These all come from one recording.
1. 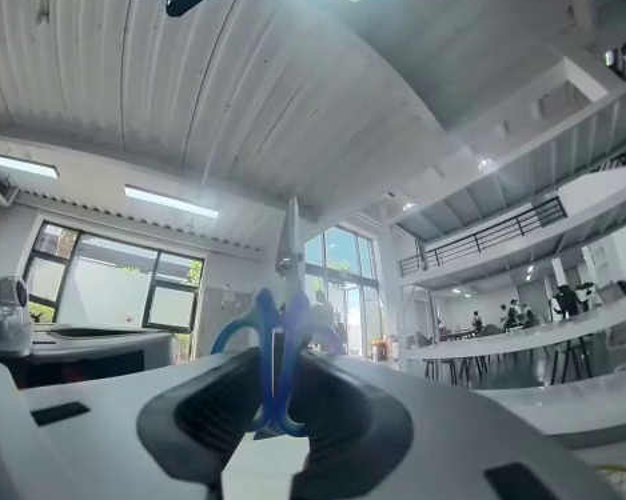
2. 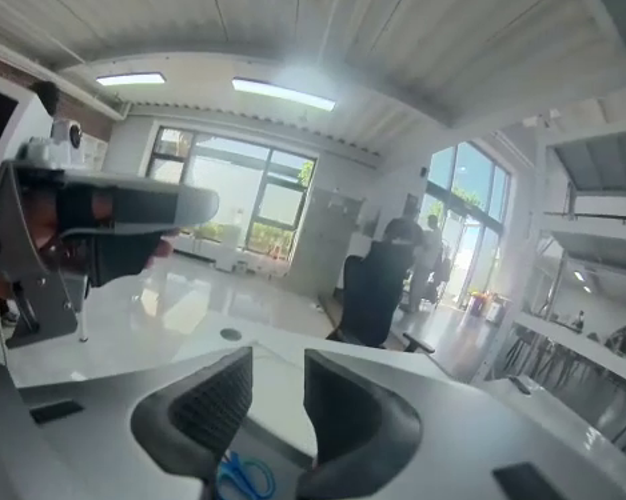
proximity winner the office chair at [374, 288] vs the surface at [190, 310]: the office chair at [374, 288]
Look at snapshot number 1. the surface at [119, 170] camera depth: 183 centimetres
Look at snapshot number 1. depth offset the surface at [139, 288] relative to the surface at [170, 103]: 164 centimetres
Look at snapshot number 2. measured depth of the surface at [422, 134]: 258 centimetres
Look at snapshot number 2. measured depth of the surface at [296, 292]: 369 centimetres
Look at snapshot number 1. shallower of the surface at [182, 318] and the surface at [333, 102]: the surface at [333, 102]
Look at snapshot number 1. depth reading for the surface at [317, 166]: 228 centimetres
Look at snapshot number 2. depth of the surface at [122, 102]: 259 centimetres
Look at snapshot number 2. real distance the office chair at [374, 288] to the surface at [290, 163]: 353 centimetres
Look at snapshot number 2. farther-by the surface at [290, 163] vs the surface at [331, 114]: 119 centimetres
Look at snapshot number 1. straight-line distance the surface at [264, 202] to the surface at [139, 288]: 299 centimetres
